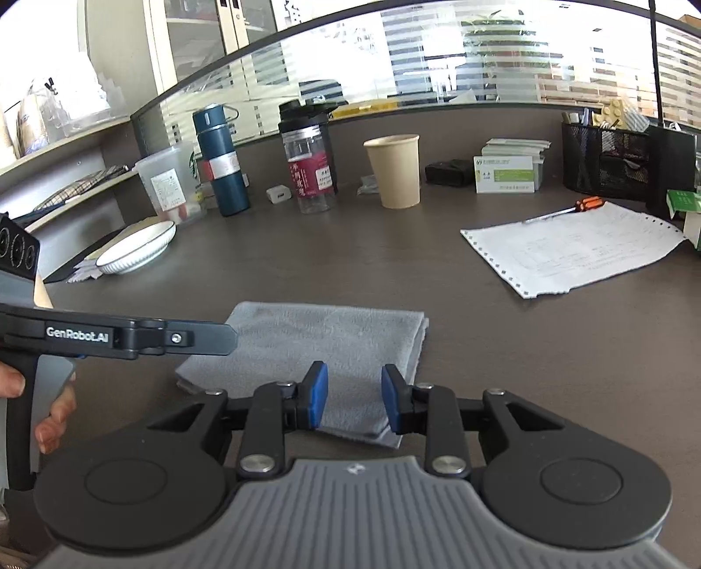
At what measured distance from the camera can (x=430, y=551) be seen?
0.115 ft

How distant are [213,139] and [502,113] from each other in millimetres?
530

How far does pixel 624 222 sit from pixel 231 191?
0.657 m

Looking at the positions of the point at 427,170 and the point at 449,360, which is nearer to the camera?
the point at 449,360

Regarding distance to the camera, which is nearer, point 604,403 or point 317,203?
point 604,403

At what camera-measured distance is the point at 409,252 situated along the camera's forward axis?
321mm

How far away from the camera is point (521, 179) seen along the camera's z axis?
417 mm

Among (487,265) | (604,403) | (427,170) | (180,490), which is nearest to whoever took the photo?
(180,490)

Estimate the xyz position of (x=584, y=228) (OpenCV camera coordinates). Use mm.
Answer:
(255, -70, 290)

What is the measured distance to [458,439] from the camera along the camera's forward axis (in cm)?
6.4

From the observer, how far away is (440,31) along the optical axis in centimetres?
41.2

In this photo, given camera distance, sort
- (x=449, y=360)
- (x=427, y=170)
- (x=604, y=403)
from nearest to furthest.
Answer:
(x=604, y=403), (x=449, y=360), (x=427, y=170)

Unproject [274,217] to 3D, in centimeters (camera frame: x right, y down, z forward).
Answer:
(-13.3, -12.5, 53.1)

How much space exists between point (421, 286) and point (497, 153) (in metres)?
0.303

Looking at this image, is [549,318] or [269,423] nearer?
[269,423]

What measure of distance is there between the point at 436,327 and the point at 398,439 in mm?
92

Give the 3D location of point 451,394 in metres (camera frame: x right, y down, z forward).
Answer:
(0.029, 0.030, 0.089)

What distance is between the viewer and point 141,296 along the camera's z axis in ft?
1.239

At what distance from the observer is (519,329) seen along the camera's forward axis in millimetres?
197

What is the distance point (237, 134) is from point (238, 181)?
0.556 feet

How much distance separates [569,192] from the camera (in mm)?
397

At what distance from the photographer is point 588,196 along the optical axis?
37.7 cm

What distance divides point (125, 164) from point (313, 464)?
1.188 metres
